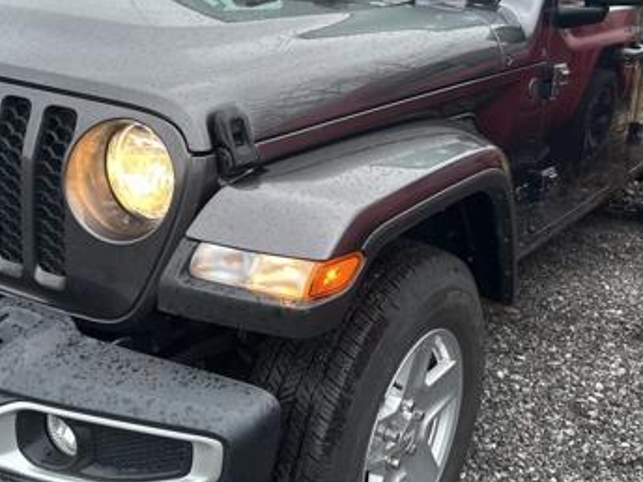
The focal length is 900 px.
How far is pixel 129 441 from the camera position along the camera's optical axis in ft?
5.49

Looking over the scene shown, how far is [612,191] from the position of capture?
12.8ft

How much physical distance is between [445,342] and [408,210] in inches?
20.0

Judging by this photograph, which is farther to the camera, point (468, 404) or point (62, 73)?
point (468, 404)

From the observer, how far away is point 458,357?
2302 mm

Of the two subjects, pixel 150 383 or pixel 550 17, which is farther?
pixel 550 17

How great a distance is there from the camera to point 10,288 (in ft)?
6.37

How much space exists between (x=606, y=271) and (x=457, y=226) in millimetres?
2187

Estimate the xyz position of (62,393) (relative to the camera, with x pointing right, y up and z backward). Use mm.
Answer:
(-465, -273, -1630)

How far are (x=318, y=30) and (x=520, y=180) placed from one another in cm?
100

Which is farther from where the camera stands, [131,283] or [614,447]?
[614,447]

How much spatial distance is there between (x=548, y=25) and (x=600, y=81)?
0.58 meters

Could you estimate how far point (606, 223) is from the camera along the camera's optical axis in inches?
202

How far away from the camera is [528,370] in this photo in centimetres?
339

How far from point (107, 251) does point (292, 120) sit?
1.52ft

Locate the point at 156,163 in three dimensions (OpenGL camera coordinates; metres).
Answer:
(-0.32, 0.15, -1.75)

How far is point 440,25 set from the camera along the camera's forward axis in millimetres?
2520

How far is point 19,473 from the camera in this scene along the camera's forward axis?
67.4 inches

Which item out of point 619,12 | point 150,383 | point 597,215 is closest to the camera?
point 150,383

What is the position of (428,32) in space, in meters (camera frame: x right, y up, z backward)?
(0.29, 0.56, -2.43)

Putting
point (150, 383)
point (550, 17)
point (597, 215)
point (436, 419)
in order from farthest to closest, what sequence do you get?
point (597, 215), point (550, 17), point (436, 419), point (150, 383)

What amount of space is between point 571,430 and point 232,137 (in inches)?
72.1

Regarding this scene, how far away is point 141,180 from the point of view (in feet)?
5.79
